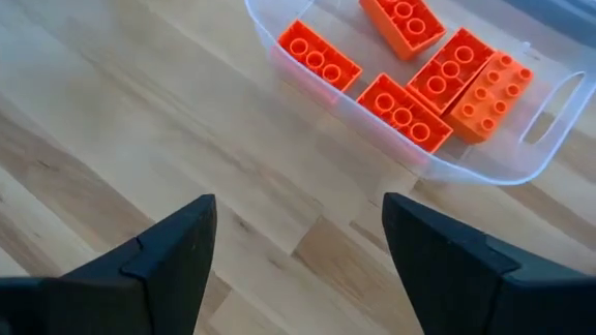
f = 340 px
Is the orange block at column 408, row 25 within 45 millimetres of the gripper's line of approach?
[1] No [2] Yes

1

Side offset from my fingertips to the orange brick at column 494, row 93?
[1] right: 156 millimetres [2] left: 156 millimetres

1

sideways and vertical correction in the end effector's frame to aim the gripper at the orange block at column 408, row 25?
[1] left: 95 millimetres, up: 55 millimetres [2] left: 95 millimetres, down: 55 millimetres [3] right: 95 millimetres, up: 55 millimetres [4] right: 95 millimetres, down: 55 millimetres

3

